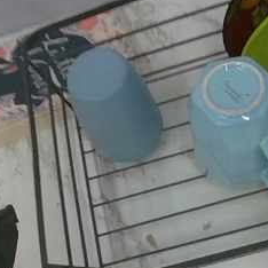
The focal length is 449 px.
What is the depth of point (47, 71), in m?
0.513
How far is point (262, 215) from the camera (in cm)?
42.1
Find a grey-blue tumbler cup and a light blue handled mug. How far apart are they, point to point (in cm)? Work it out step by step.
Grey-blue tumbler cup: at (113, 105), depth ≈ 36.7 cm
Light blue handled mug: at (242, 128), depth ≈ 32.7 cm
Offset in the image plane ≈ 9.9 cm
Depth offset = 36.7 − 32.7 = 4.0 cm
Distance = √(offset in the image plane² + depth offset²) = √(9.9² + 4.0²) = 10.7 cm
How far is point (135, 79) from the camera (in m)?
0.376
